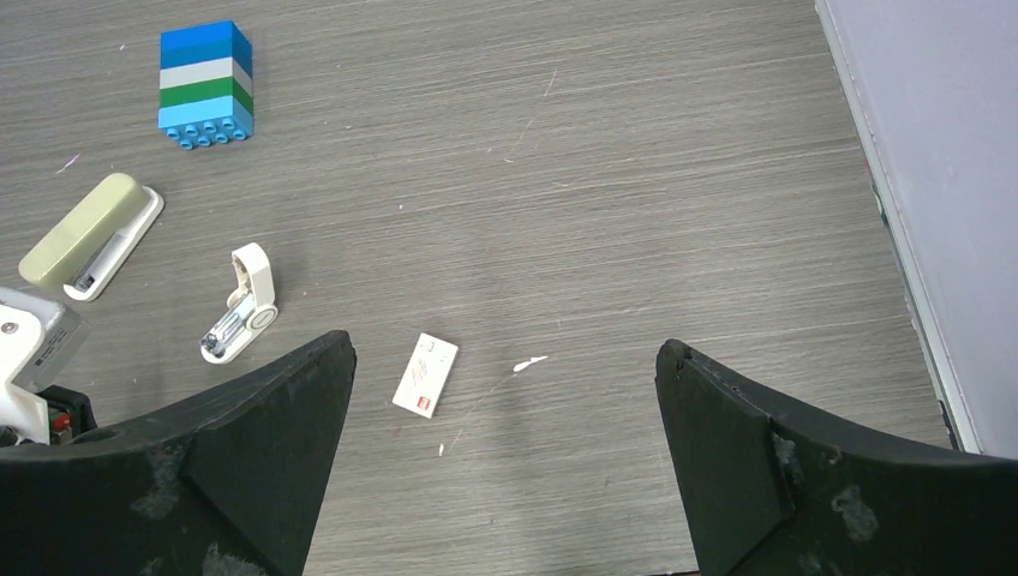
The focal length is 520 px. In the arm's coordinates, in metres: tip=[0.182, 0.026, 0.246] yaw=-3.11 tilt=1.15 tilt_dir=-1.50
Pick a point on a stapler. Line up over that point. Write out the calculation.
Stapler: pixel (76, 258)
Going straight down, the gripper lands at: (536, 398)
Error right in the picture ≈ -0.346 m
Error up in the picture ≈ 0.099 m
Picture right, in the arm's axes = (cos(yaw), sin(yaw)) = (cos(-3.11), sin(-3.11)) = (-1.000, -0.032)
Picture up, in the arm's axes = (-sin(yaw), cos(yaw)) = (0.032, -1.000)
Move = error right × picture right + error up × picture up = -0.346 × (-1.000, -0.032) + 0.099 × (0.032, -1.000) = (0.349, -0.088) m
Target = tip + move = (0.182, 0.026) + (0.349, -0.088) = (0.531, -0.062) m
Distance to move = √(0.349² + (-0.088)²) = 0.360 m
Lined up to begin with (within 0.02 m)? 0.360 ≥ 0.02, so no
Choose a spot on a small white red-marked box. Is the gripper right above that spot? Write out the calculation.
Small white red-marked box: pixel (429, 366)
Going straight down, the gripper lands at: (536, 398)
Error right in the picture ≈ -0.076 m
Error up in the picture ≈ 0.021 m
Picture right, in the arm's axes = (cos(yaw), sin(yaw)) = (cos(-3.11), sin(-3.11)) = (-1.000, -0.032)
Picture up, in the arm's axes = (-sin(yaw), cos(yaw)) = (0.032, -1.000)
Move = error right × picture right + error up × picture up = -0.076 × (-1.000, -0.032) + 0.021 × (0.032, -1.000) = (0.077, -0.019) m
Target = tip + move = (0.182, 0.026) + (0.077, -0.019) = (0.259, 0.007) m
Distance to move = √(0.077² + (-0.019)²) = 0.079 m
Lined up (within 0.02 m)? 0.079 ≥ 0.02, so no
